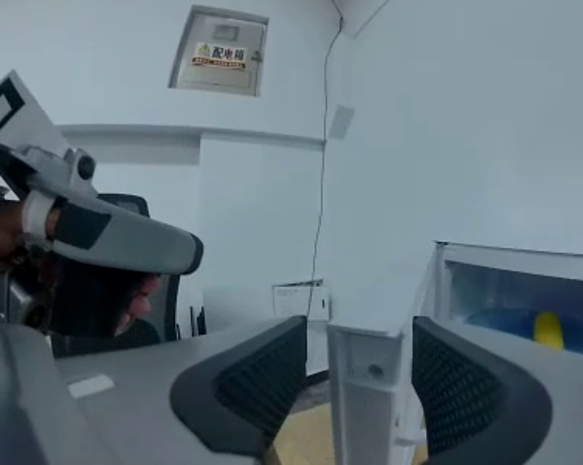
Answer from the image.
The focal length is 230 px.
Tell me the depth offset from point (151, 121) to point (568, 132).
-81.5 cm

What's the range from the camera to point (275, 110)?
120.9 cm

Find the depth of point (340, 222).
131.7 cm

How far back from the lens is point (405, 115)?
76.8 cm

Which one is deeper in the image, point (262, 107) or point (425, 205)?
point (262, 107)

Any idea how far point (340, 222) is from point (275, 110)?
72.2 cm

